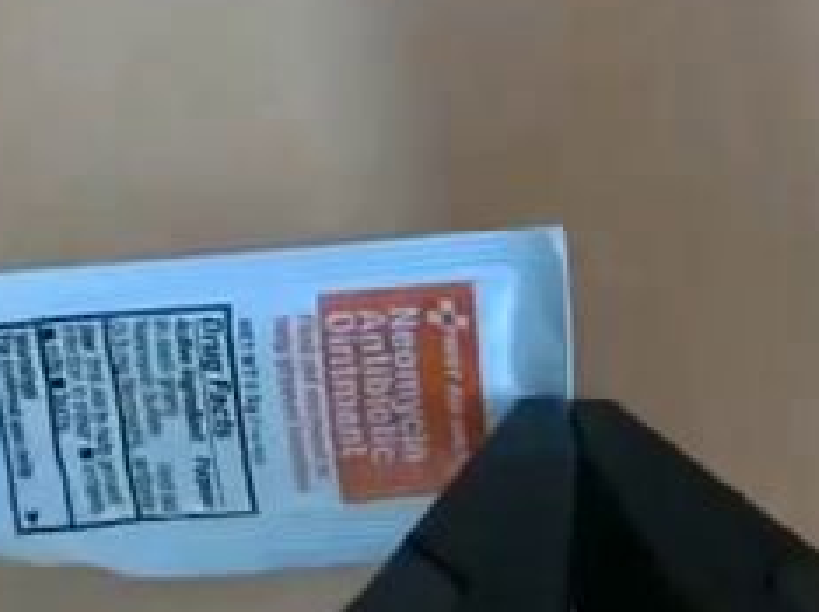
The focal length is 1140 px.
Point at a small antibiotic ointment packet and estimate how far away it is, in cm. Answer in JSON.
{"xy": [208, 417], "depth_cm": 11.1}
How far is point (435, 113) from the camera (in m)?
0.110
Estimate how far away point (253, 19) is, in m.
0.110
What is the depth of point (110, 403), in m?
0.112
